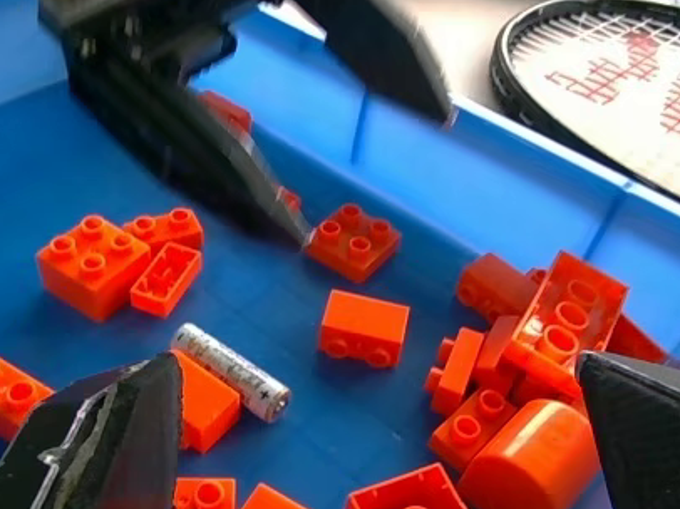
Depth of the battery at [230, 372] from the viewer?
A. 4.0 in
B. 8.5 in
B

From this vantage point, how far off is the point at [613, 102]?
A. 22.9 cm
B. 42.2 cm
B

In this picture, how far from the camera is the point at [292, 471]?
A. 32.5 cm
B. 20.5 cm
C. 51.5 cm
B

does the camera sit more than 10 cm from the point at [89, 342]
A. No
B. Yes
B

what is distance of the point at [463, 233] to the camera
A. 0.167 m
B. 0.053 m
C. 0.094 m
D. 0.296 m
D

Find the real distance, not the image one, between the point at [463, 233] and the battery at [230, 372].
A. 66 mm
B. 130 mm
B

